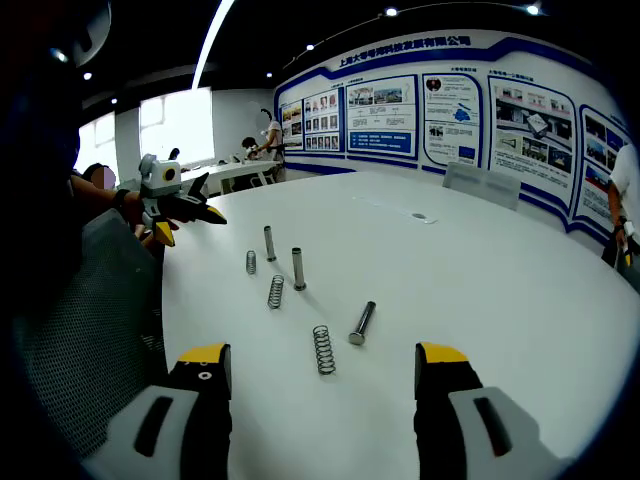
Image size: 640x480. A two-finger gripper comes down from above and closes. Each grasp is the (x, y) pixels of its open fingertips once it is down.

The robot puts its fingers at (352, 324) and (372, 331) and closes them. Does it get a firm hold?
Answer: Yes

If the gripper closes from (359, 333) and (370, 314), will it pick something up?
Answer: No

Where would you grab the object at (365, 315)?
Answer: [[350, 319], [378, 328]]

